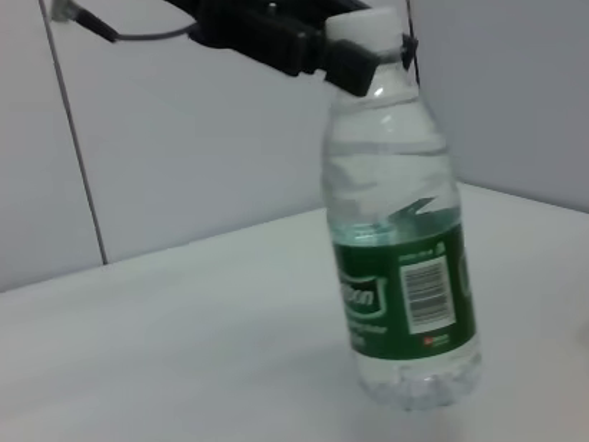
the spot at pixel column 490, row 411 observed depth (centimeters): 48.1
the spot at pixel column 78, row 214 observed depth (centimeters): 88.5
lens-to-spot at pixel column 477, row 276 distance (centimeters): 69.1
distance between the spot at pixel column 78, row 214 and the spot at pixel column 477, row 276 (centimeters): 41.8
